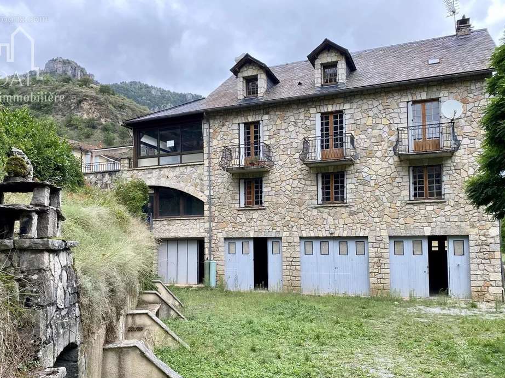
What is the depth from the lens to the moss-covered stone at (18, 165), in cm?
311.1
